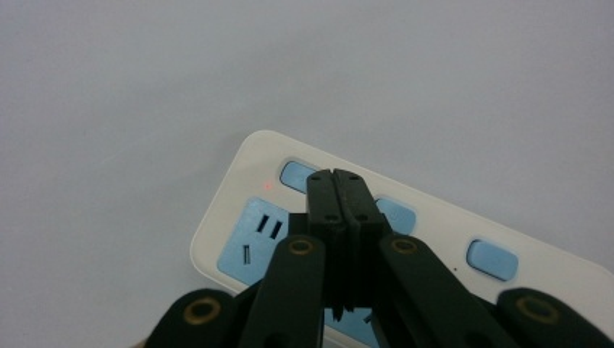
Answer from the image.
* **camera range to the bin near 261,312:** no bin in view
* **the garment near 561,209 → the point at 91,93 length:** can't see any garment
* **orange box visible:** no
